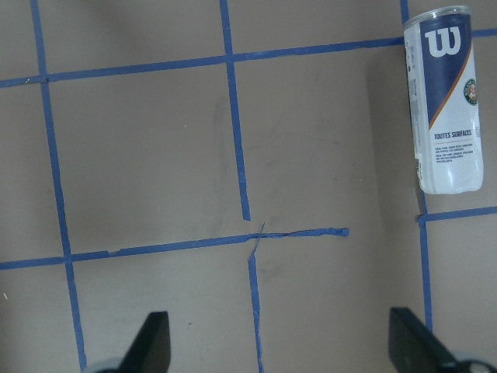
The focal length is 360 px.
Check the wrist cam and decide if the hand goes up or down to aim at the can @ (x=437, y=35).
up

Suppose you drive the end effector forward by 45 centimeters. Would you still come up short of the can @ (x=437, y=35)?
no

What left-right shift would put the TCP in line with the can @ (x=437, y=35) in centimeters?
right 20.2 centimeters

